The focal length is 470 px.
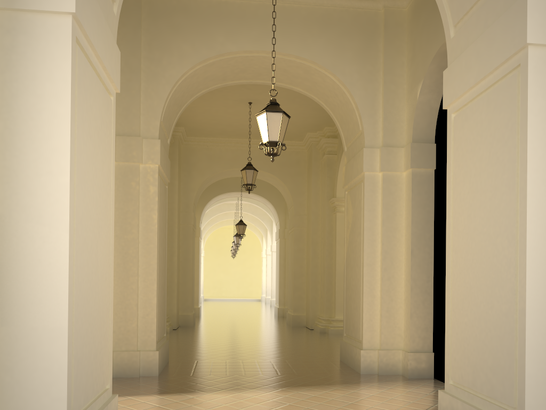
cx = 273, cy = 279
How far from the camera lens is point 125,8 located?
779 cm

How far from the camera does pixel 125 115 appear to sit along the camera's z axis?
778 centimetres

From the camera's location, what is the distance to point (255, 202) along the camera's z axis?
26376mm

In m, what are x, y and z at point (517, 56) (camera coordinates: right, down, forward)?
(2.08, -1.89, 3.97)

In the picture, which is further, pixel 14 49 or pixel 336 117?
pixel 336 117

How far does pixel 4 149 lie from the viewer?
340 centimetres

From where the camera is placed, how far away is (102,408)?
4334 millimetres

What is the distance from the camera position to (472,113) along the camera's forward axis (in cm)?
468

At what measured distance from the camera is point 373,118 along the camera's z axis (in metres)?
8.32

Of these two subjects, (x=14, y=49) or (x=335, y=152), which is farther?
(x=335, y=152)

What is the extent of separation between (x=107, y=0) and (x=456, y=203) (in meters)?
4.01

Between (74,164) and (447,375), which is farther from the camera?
(447,375)

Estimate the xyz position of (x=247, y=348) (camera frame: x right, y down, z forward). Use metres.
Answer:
(-0.61, 1.65, 11.25)

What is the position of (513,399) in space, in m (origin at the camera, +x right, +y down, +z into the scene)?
(2.04, 1.01, 3.96)

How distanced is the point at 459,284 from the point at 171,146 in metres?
12.5

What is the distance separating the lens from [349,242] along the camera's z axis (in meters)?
9.26

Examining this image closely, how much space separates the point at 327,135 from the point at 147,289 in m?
9.60

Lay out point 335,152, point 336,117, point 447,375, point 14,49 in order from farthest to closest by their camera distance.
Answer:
point 335,152, point 336,117, point 447,375, point 14,49

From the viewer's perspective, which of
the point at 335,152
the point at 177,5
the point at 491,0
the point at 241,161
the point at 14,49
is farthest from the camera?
the point at 241,161

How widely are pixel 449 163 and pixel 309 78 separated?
4.67 metres

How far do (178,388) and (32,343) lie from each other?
378cm

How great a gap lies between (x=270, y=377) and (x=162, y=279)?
106 inches

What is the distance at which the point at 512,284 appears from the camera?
4005 mm
